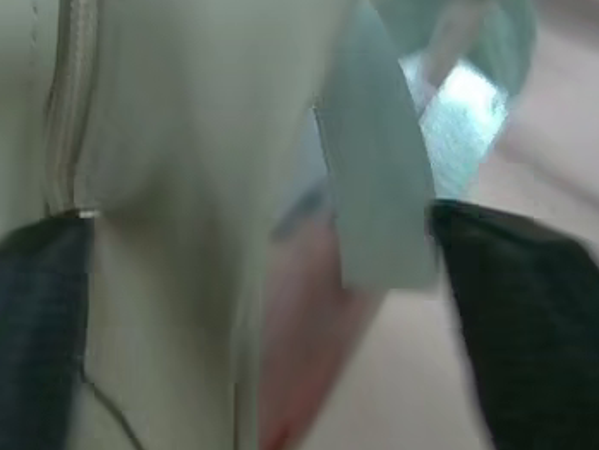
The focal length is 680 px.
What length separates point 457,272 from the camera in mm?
100

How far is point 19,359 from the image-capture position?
6.5 cm

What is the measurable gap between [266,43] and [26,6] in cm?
3.8

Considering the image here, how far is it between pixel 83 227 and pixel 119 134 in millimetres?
15

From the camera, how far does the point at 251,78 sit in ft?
0.296

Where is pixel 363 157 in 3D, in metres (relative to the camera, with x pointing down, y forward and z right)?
(-0.011, 0.115, 0.010)

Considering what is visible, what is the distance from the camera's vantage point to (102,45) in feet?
0.316

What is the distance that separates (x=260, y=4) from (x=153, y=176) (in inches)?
1.15

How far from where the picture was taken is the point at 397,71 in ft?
0.375

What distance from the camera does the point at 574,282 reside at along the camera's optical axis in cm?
7.9

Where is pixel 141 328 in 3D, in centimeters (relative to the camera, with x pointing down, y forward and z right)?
(1.7, 11.0, -2.6)

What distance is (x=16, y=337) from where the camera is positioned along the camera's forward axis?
0.216 ft

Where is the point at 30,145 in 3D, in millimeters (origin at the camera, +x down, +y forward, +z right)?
(-13, 101, -42)

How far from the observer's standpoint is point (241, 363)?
0.107 metres

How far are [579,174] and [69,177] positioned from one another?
0.256m

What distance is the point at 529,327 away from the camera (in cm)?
8.0

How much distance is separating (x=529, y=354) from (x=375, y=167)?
45 mm
